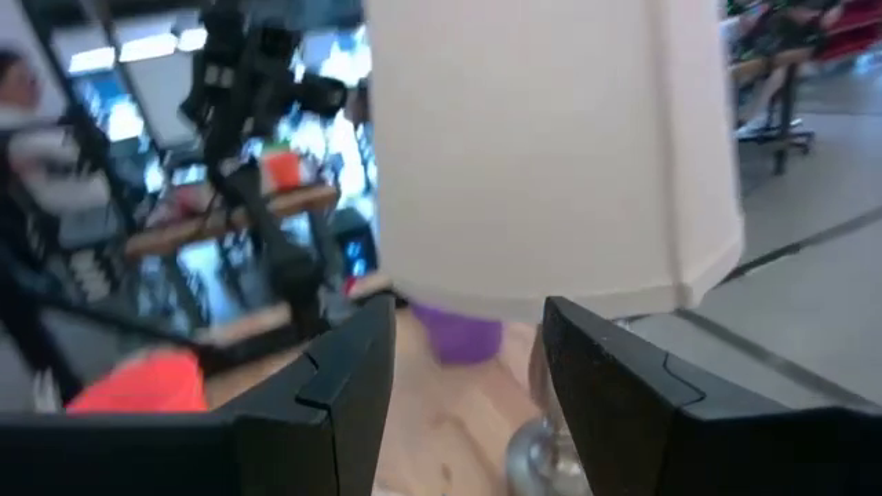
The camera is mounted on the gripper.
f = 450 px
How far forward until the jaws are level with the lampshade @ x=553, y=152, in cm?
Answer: 11.4 centimeters along the approach axis.
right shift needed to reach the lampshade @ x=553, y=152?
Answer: Yes
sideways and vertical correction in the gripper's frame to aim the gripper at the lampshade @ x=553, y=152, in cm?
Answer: Shift 4.2 centimeters to the right and 2.3 centimeters up.
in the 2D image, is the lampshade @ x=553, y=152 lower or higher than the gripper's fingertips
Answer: The lampshade @ x=553, y=152 is higher in the 2D image.
